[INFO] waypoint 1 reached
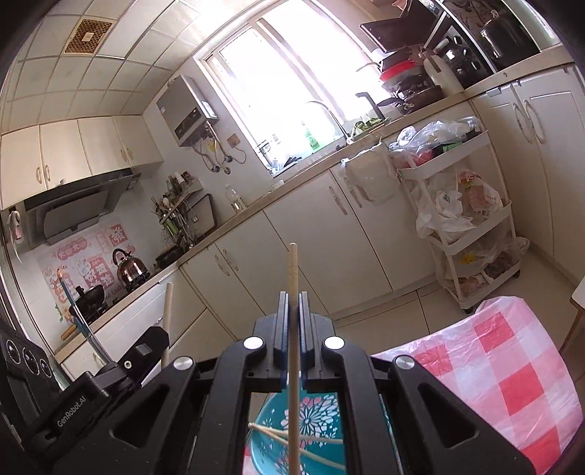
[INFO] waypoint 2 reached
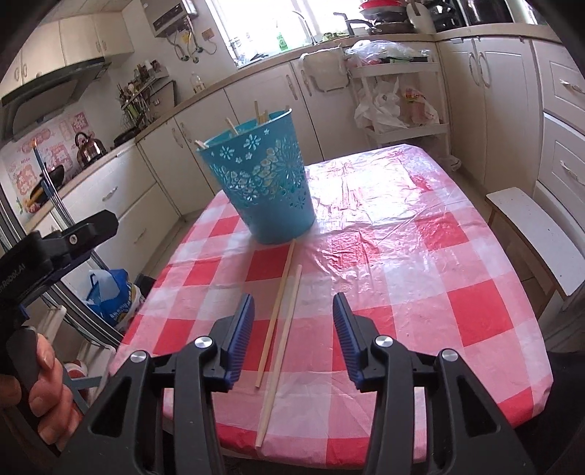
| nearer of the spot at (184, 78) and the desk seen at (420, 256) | desk seen at (420, 256) |
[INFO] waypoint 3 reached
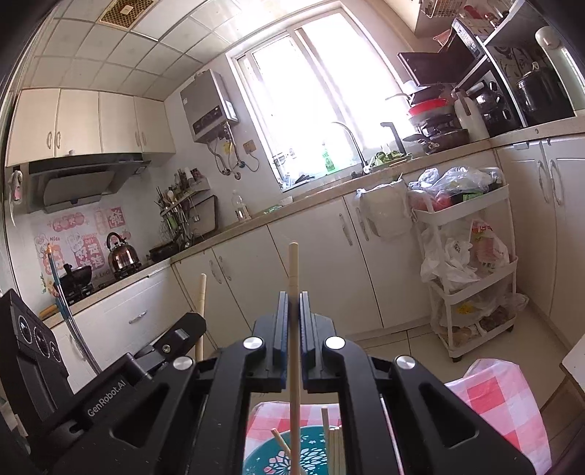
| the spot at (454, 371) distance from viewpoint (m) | 0.60 |
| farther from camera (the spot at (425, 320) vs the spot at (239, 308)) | spot at (239, 308) |
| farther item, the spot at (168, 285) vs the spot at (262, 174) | spot at (262, 174) |
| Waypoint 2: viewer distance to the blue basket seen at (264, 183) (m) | 0.25 |
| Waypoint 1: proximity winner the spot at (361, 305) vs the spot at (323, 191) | spot at (323, 191) |
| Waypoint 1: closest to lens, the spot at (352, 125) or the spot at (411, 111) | spot at (411, 111) |
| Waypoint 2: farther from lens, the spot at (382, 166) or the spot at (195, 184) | spot at (195, 184) |
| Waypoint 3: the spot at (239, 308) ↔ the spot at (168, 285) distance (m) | 0.49 |
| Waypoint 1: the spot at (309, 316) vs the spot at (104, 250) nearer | spot at (309, 316) |
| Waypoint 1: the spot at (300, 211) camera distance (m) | 1.02 |
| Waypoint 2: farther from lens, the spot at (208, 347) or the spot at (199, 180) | spot at (199, 180) |
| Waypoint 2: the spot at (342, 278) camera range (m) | 0.23 |
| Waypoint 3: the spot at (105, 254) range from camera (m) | 1.27 |
